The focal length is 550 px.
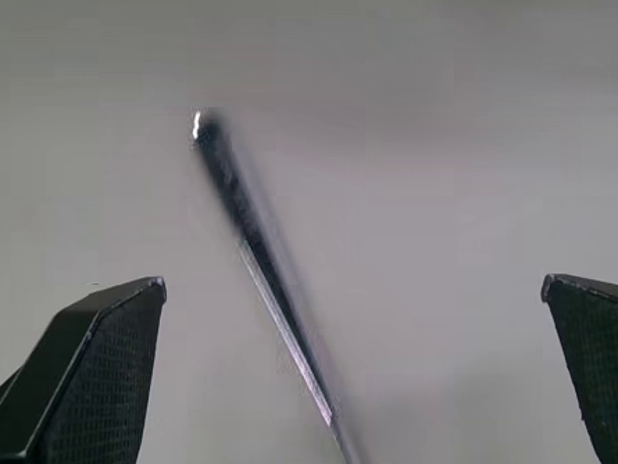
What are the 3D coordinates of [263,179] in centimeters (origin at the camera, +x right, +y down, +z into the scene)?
(-1.4, -1.6, 16.7)

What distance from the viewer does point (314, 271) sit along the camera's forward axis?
0.17 m

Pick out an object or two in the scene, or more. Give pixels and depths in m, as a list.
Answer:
- metal spoon (315,388): 0.163 m

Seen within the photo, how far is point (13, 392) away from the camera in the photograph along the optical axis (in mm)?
60

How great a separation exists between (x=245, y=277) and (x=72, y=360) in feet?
0.32

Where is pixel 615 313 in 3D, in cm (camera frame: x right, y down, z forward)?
(4.6, 1.2, 8.4)

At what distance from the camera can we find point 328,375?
16.5 cm

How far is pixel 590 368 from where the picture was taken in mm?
90

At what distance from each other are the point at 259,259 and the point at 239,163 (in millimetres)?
30

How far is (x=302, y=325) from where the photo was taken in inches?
6.49

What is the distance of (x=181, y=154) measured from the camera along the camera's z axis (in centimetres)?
16.0

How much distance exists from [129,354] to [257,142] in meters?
0.10

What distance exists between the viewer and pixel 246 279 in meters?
0.16

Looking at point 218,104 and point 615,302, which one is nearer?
point 615,302

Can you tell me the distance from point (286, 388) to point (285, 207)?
0.178ft

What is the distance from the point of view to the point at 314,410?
0.531ft

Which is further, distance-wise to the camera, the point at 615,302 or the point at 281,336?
the point at 281,336
